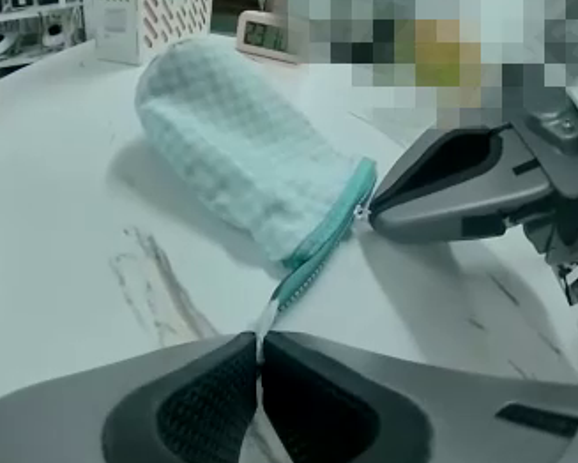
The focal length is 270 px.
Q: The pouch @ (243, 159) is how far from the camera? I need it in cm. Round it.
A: Approx. 16 cm.
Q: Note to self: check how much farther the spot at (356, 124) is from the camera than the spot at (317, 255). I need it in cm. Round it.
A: Approx. 16 cm.
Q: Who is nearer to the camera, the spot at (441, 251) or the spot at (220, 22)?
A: The spot at (441, 251).
